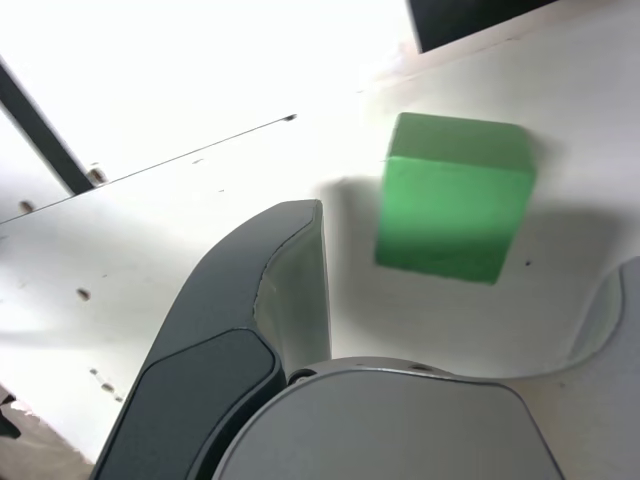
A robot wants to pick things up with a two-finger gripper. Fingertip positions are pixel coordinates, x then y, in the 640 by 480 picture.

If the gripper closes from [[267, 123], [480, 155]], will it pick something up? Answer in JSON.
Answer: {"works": false, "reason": "finger_hits_object"}

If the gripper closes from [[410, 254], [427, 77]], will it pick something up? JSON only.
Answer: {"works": true}

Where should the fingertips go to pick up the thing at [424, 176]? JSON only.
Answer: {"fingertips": [[360, 171], [539, 193]]}

